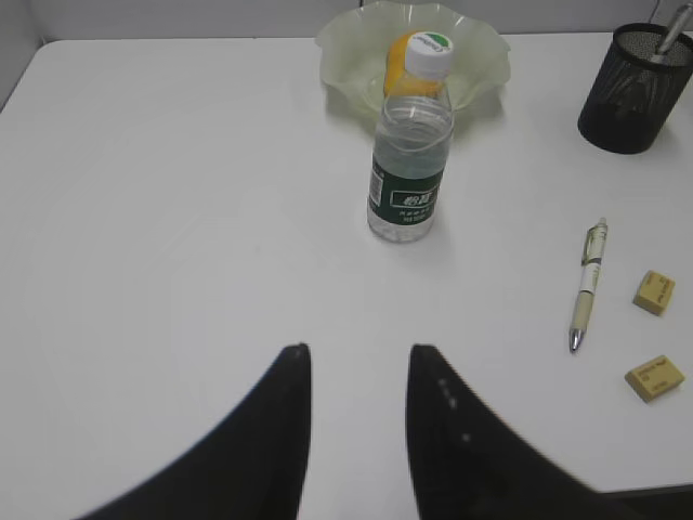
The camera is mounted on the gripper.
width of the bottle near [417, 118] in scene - 53 mm
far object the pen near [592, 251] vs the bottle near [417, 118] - The pen
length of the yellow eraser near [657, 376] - 34 mm
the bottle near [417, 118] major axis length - 169 mm
